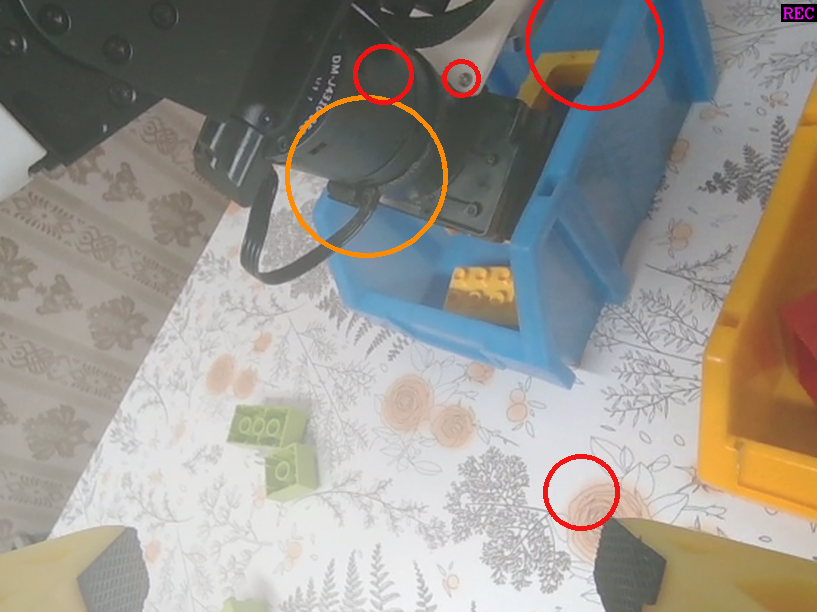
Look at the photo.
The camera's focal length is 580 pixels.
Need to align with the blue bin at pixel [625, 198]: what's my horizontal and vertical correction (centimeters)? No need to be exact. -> 14 to the right, 1 up
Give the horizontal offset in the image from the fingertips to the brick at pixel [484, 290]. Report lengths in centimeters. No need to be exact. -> 8 to the right
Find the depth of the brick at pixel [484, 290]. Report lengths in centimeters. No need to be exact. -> 36
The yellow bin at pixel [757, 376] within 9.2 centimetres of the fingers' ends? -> No.
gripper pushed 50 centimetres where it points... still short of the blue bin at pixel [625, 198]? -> No.
